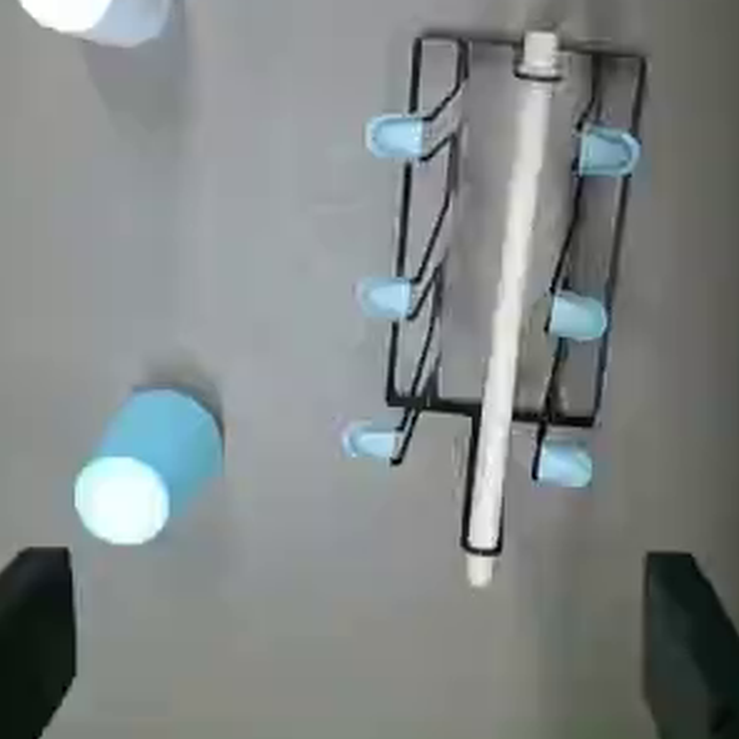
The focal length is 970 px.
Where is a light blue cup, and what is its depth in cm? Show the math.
Pixel: (158, 450)
Edge pixels: (106, 430), (187, 505)
Size in pixels = sqrt((187 - 106)^2 + (505 - 430)^2) = 110 px
Real size ≈ 6.6 cm
Depth = focal length * real size / size in pixels = 970 * 6.6 / 110 = 58.2 cm
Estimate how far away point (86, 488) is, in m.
0.537
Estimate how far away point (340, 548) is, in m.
0.646
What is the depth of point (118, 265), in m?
0.612
